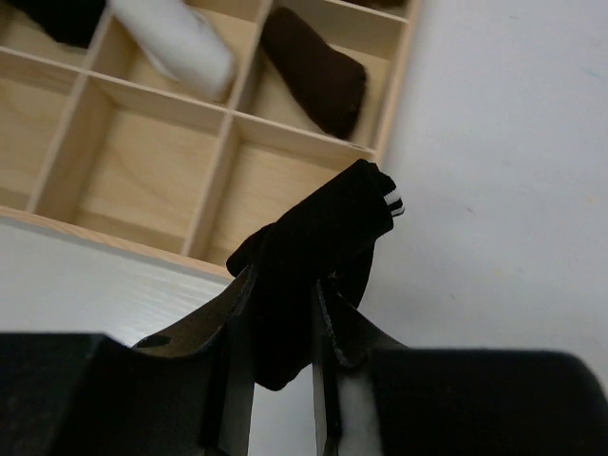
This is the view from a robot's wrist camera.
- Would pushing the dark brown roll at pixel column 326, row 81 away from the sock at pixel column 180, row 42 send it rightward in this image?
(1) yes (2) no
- 1
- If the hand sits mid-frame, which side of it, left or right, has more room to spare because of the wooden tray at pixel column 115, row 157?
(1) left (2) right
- 2
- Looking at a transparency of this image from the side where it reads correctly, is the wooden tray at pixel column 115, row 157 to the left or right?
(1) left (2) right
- 1
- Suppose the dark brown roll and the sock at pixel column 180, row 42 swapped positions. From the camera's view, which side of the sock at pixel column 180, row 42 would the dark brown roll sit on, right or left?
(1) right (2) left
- 2
